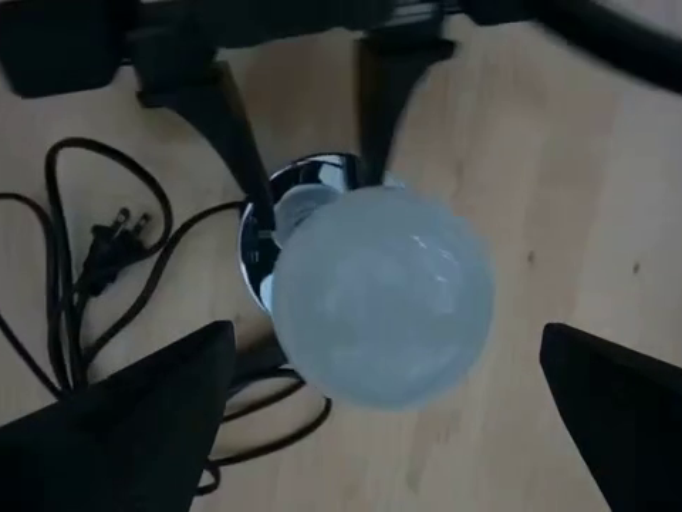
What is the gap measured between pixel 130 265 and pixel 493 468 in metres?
0.249

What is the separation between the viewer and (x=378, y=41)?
0.164 m

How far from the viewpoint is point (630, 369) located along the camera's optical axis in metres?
0.078

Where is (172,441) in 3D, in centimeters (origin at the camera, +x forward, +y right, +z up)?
(7.7, -2.8, -3.1)

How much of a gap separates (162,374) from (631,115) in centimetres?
29.6

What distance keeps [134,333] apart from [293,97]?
15.4cm

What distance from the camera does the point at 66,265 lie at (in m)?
0.239

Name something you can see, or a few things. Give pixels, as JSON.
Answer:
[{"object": "glossy black cord", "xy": [71, 270]}]

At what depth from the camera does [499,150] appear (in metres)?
0.262

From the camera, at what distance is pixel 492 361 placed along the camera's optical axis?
0.278 meters

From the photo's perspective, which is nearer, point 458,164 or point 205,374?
point 205,374

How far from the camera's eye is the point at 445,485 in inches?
11.22

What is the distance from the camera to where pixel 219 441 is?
262 millimetres

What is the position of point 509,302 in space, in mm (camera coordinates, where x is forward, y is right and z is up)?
(275, 100, -28)

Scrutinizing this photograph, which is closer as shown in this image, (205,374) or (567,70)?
(205,374)

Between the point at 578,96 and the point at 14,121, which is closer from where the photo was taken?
the point at 14,121

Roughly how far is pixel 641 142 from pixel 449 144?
0.119 m

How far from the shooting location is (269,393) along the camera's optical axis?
0.262 metres
